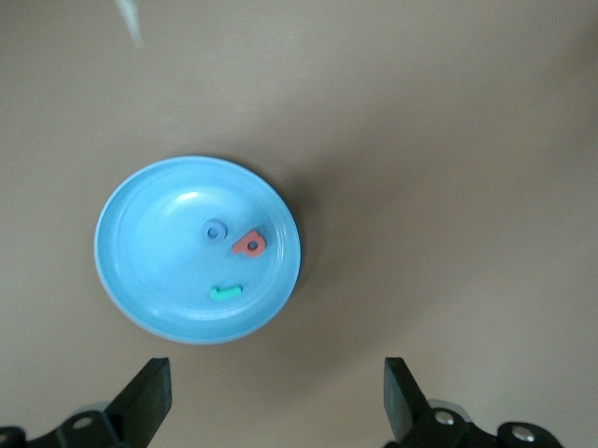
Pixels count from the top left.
1. Between the blue plate at (150, 288) and the spot at pixel (372, 108), how far is it?
They're about 0.292 meters apart.
2. Between the spot at pixel (321, 359) and the spot at pixel (401, 177), how far is it?
They're about 0.232 meters apart.
3. Between the spot at pixel (363, 89) and the spot at pixel (393, 47), how far is it?
They're about 0.046 meters apart.
